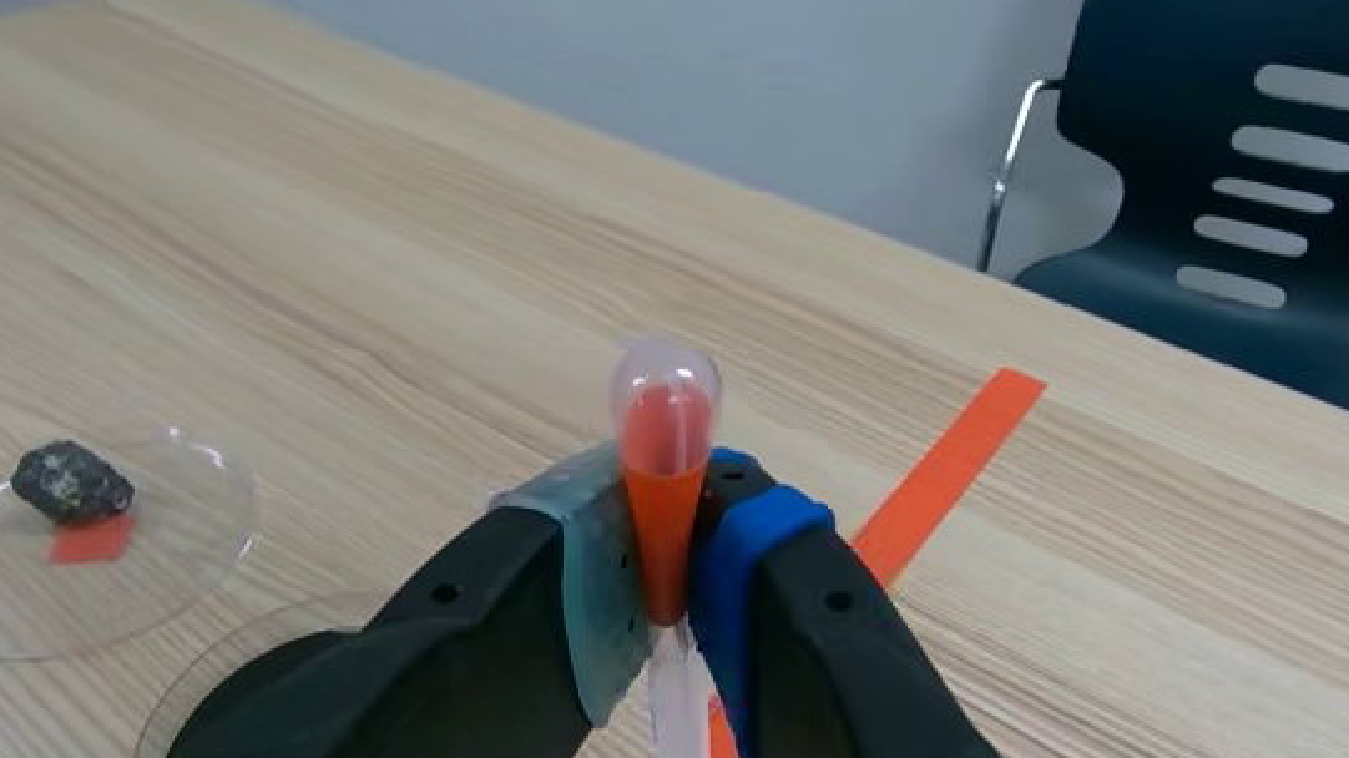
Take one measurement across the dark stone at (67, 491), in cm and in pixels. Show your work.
Physical size ≈ 2.2 cm
Edge pixels: (52, 516), (93, 454)
Apparent size = √((93 - 52)² + (516 - 454)²) = 74 px
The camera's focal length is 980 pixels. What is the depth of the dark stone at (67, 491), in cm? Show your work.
Distance = focal length × physical size / apparent size = 980 × 2.2 / 74 = 29.1 cm
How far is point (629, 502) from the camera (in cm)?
11.1
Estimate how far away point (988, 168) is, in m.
1.066
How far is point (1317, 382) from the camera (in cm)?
95.8
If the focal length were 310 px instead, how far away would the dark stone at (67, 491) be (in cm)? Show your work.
Distance = focal length × physical size / apparent size = 310 × 2.2 / 74 = 9.2 cm
